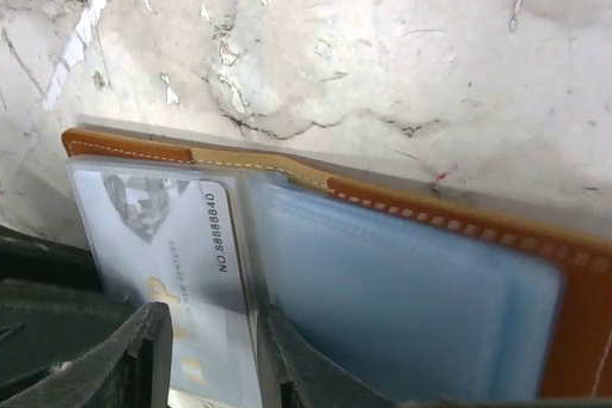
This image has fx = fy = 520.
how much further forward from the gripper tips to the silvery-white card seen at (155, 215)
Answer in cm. 2.5 centimeters
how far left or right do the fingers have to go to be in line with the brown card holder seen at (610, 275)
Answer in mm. right: 71 millimeters
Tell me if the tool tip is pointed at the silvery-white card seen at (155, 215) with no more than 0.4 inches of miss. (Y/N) N
